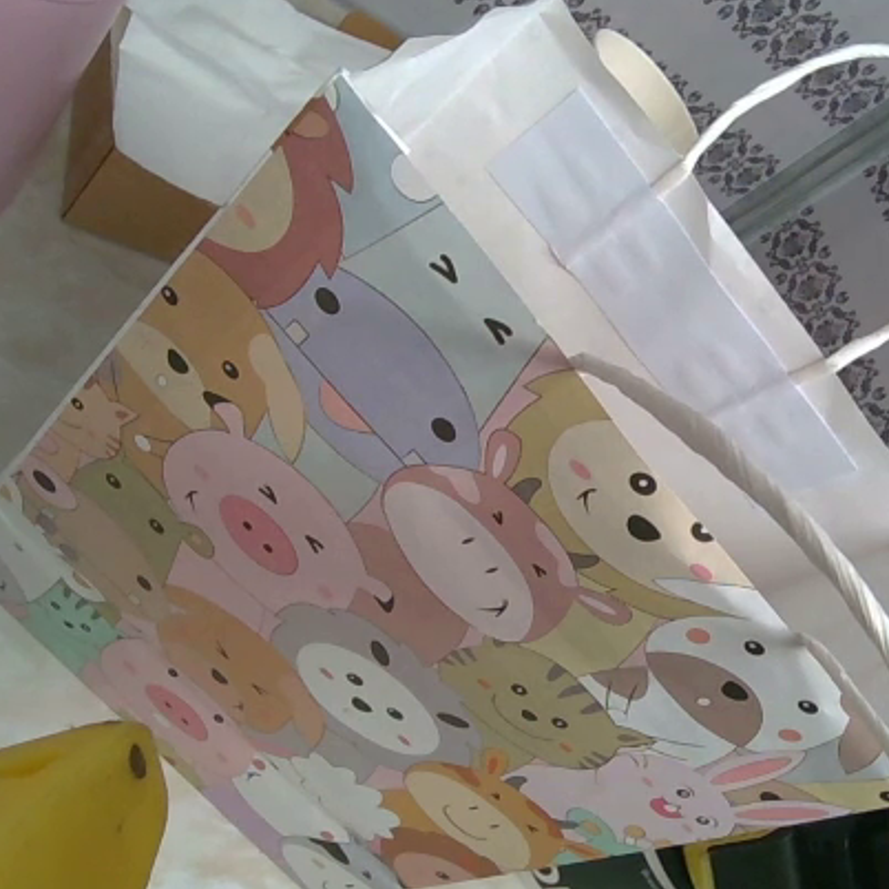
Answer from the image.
The gap from the gripper tips to the bag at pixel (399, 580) is around 13.3 centimetres.
